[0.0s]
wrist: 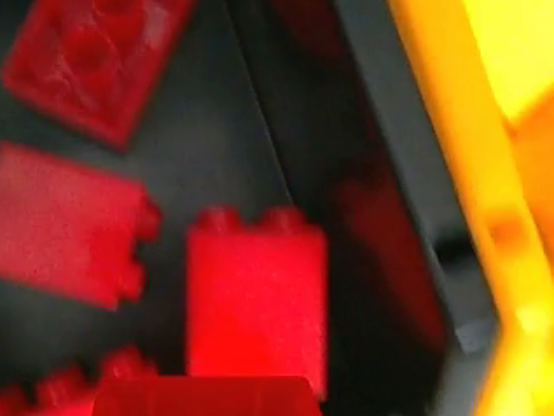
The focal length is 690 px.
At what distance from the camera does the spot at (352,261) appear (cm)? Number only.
16.1
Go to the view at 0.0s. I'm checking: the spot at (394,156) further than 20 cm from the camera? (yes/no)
No
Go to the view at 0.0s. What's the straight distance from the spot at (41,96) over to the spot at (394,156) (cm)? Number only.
9.1
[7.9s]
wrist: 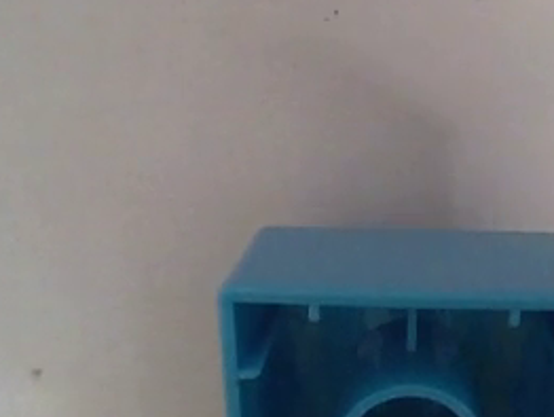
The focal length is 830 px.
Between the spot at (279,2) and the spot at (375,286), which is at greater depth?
spot at (279,2)
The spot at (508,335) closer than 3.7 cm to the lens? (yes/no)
No
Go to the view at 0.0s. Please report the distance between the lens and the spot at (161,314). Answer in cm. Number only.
18.5
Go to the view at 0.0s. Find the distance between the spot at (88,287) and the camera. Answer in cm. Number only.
16.6
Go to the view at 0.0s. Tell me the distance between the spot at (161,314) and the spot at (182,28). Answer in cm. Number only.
7.9
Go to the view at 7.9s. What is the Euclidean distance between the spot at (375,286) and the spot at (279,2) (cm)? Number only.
3.9
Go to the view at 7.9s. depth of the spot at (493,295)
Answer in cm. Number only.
6.7
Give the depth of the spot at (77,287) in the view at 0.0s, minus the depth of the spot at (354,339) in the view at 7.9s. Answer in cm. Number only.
7.9
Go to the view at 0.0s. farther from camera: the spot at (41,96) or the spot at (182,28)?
spot at (182,28)
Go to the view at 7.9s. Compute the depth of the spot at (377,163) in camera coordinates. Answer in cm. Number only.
9.7
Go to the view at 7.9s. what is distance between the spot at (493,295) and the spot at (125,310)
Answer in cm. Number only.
5.3
